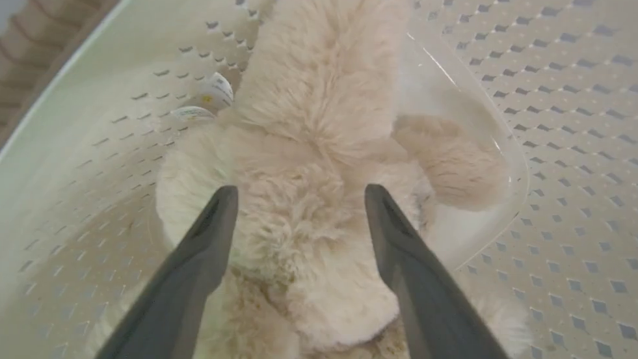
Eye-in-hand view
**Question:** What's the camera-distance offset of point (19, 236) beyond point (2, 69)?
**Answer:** 56 millimetres

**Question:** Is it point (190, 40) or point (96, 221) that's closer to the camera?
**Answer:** point (190, 40)

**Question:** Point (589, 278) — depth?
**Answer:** 162 millimetres

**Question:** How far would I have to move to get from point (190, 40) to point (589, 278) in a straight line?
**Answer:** 215 millimetres

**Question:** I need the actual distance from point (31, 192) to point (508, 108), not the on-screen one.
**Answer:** 241 millimetres

